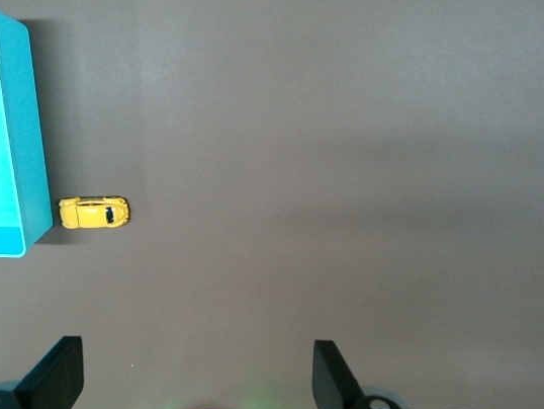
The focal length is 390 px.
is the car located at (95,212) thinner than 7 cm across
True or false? True
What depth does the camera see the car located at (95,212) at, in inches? 23.1 in
